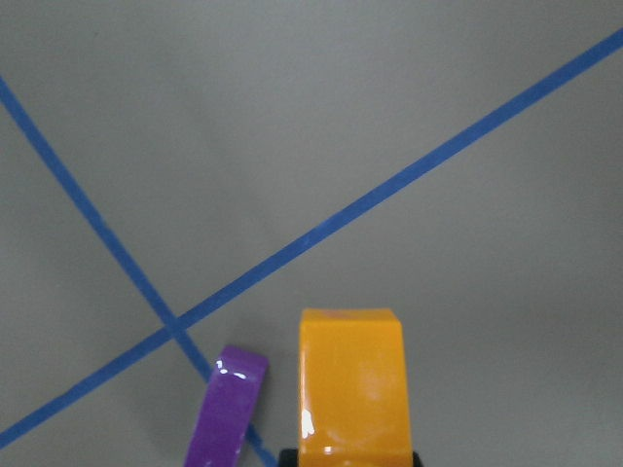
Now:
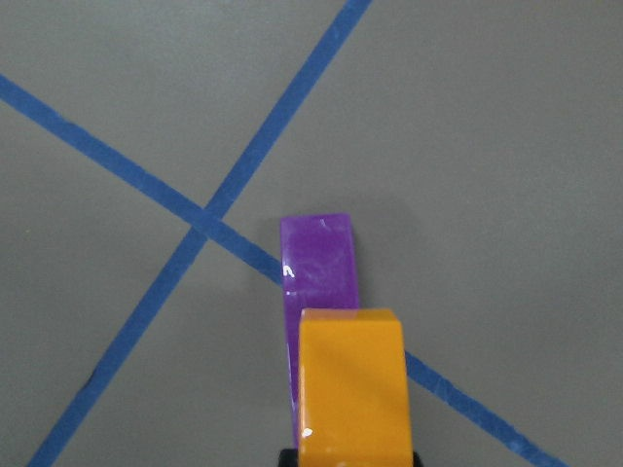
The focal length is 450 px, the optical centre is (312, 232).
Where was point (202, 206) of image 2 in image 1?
[176, 317]
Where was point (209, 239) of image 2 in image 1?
[173, 339]
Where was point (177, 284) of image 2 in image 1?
[142, 358]
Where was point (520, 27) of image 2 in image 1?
[432, 285]
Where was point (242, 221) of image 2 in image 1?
[198, 336]
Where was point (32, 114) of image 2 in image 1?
[86, 212]
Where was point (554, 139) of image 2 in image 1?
[424, 366]
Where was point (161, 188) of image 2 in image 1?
[153, 294]
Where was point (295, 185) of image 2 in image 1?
[241, 327]
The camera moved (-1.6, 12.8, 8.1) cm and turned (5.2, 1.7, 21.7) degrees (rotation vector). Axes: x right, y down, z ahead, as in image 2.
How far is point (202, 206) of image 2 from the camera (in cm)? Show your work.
Same point in image 1: (176, 317)
Lens distortion: small
Without the rotation = (176, 317) rotated by (-5.2, -1.7, -21.7) degrees = (208, 409)
Shift in y = 409 − 206 = 203 px
Pixels from centre = 409 − 232 = 177 px
Depth = (focal length × move down − pixels from centre × move ahead) ÷ shift = (450 × 12.8 − 177 × 8.1) ÷ 203 = (5760 − 1433.7) ÷ 203 = 4326.3 ÷ 203 = 21.3 cm
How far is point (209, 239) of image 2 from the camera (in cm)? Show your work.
Same point in image 1: (173, 339)
Lens distortion: small
Without the rotation = (173, 339) rotated by (-5.2, -1.7, -21.7) degrees = (213, 432)
Shift in y = 432 − 239 = 193 px
Pixels from centre = 432 − 232 = 200 px
Depth = (focal length × move down − pixels from centre × move ahead) ÷ shift = (450 × 12.8 − 200 × 8.1) ÷ 193 = (5760 − 1620) ÷ 193 = 4140 ÷ 193 = 21.5 cm
